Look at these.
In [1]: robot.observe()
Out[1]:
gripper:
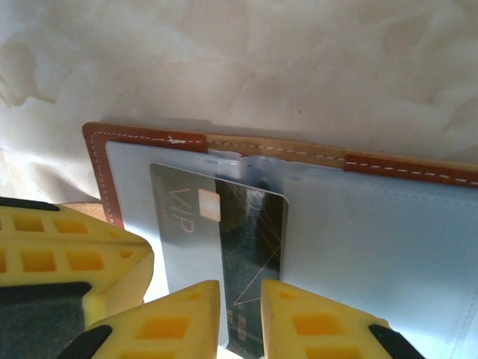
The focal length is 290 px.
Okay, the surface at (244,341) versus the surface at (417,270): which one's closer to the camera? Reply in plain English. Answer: Closer: the surface at (417,270)
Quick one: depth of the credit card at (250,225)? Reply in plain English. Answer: About 3.8 inches from the camera.
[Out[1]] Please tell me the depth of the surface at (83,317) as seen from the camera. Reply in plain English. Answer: It's 2.9 inches away.
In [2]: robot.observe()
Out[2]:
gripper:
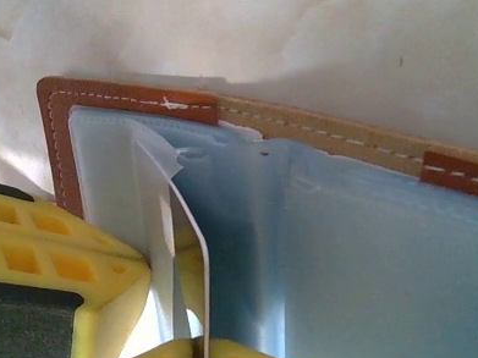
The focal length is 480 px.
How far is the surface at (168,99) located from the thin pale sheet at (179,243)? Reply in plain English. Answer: About 1.3 inches apart.
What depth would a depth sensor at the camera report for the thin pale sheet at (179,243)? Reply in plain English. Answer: It's roughly 4.2 inches from the lens.
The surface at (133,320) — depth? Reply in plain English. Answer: It's about 4.7 inches away.
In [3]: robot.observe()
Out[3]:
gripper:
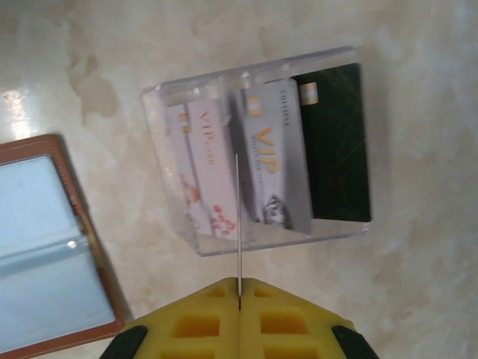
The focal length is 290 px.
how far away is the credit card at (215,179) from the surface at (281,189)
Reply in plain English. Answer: It's about 1.5 inches.
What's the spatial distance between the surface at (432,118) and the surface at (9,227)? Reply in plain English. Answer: 12.4 inches or so.
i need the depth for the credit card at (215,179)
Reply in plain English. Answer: 6.9 inches or so.
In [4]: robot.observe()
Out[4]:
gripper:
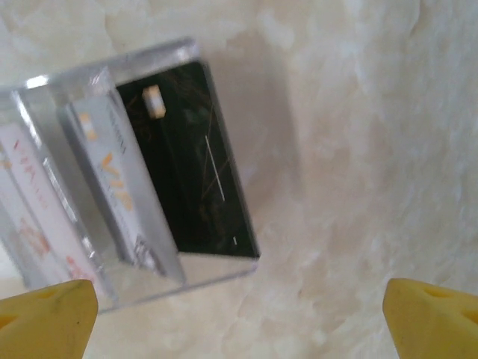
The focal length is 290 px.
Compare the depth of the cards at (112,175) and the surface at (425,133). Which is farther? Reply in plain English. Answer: Looks like the surface at (425,133).
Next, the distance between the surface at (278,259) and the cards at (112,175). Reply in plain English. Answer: Somewhere around 5.4 inches.
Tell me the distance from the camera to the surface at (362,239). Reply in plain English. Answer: Its depth is about 9.2 inches.
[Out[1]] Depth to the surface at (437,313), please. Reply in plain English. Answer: Around 3.3 inches.
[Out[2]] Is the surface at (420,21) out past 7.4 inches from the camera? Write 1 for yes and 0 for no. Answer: 0
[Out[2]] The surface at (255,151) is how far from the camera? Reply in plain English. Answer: About 3.9 inches from the camera.
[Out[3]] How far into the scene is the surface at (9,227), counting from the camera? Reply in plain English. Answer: The depth is 7.7 inches.
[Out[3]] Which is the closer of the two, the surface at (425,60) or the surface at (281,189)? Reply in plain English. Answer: Closer: the surface at (281,189)
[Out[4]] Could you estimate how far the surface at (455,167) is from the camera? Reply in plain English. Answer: That's 9.5 inches.
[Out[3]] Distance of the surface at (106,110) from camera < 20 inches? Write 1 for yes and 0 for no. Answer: 1
